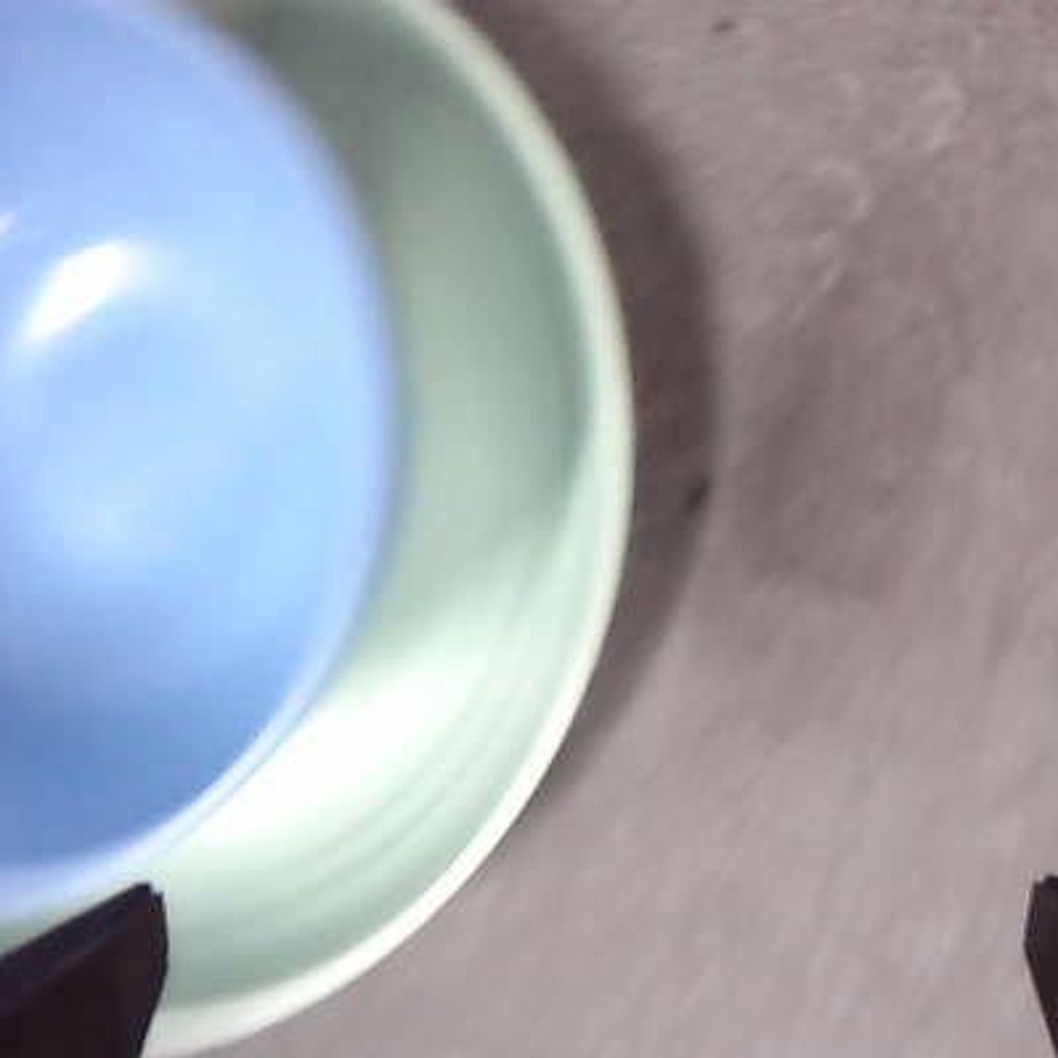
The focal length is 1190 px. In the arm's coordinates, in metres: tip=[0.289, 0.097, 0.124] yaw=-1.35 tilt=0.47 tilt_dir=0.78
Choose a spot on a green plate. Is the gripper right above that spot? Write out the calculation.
Green plate: pixel (399, 783)
Where the gripper would land: (736, 810)
Error right in the image ≈ -0.063 m
Error up in the image ≈ 0.003 m
Image right, in the arm's axes = (cos(yaw), sin(yaw)) = (cos(-1.35), sin(-1.35)) = (0.219, -0.976)
Image up, in the arm's axes = (-sin(yaw), cos(yaw)) = (0.976, 0.219)
Move = error right × image right + error up × image up = -0.063 × (0.219, -0.976) + 0.003 × (0.976, 0.219) = (-0.011, 0.062) m
Goal = tip + move = (0.289, 0.097) + (-0.011, 0.062) = (0.278, 0.159) m
Length of the move = √((-0.011)² + 0.062²) = 0.063 m
Lined up (within 0.02 m)? 0.063 ≥ 0.02, so no
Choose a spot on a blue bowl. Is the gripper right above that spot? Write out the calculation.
Blue bowl: pixel (62, 404)
Where the gripper would land: (736, 810)
Error right in the image ≈ -0.133 m
Error up in the image ≈ 0.077 m
Image right, in the arm's axes = (cos(yaw), sin(yaw)) = (cos(-1.35), sin(-1.35)) = (0.219, -0.976)
Image up, in the arm's axes = (-sin(yaw), cos(yaw)) = (0.976, 0.219)
Move = error right × image right + error up × image up = -0.133 × (0.219, -0.976) + 0.077 × (0.976, 0.219) = (0.046, 0.147) m
Goal = tip + move = (0.289, 0.097) + (0.046, 0.147) = (0.335, 0.244) m
Length of the move = √(0.046² + 0.147²) = 0.154 m
Lined up (within 0.02 m)? 0.154 ≥ 0.02, so no
